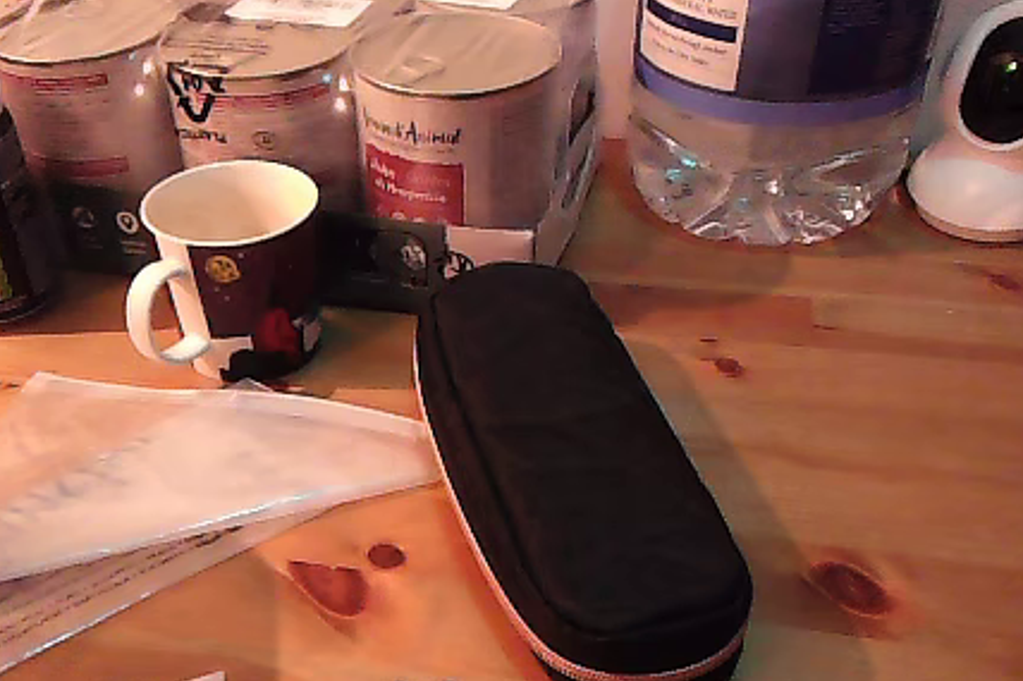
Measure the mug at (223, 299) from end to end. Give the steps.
Physical span ≈ 10.7 cm
Endpoints: (223, 163), (223, 378)
Span in pixels = 378 − 163 = 215 px
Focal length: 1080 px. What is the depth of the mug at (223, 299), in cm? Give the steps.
Distance = focal length × physical span ÷ span in pixels = 1080 × 10.7 ÷ 215 = 53.7 cm
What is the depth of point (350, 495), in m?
0.465
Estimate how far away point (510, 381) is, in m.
0.455
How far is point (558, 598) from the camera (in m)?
0.369
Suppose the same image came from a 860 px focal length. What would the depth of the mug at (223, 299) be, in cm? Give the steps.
Distance = focal length × physical span ÷ span in pixels = 860 × 10.7 ÷ 215 = 42.8 cm
